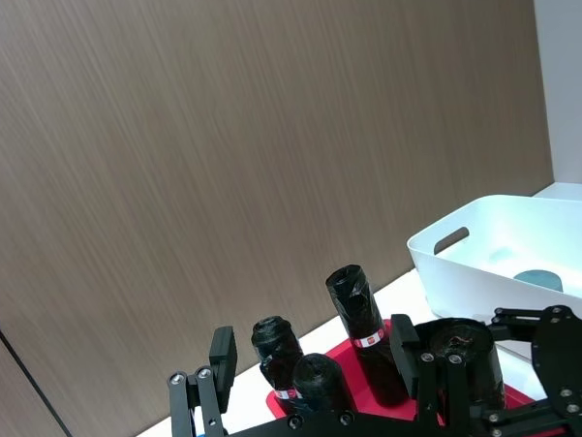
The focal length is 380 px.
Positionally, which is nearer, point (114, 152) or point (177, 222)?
point (114, 152)

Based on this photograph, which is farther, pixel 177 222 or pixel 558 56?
pixel 558 56

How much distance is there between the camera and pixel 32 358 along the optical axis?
1.513ft

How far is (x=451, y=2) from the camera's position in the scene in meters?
0.64

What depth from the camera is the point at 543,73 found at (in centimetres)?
75.9

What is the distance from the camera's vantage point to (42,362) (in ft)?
1.53

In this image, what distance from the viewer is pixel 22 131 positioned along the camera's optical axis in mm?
424

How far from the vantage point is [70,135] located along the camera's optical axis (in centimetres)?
44.3

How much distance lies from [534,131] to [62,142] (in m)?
0.85

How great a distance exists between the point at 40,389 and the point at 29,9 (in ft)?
1.44

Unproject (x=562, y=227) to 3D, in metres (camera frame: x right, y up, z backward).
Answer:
(0.381, -0.012, -0.525)

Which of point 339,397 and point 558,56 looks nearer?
point 339,397

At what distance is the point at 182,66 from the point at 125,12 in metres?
0.09

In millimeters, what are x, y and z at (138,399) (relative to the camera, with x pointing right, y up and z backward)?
(-206, -245, -523)

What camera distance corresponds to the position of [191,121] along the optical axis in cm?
49.7

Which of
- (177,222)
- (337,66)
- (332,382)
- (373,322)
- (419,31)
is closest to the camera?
(332,382)

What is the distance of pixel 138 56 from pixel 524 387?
58.6 cm

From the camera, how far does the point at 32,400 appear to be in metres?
0.47

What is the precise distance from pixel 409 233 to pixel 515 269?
0.18 m

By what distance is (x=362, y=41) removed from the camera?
581 mm

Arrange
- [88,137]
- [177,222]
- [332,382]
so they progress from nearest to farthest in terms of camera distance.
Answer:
[332,382] → [88,137] → [177,222]

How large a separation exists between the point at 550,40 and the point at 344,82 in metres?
0.47

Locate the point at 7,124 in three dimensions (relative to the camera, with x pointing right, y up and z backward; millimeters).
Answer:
(-312, 103, -417)
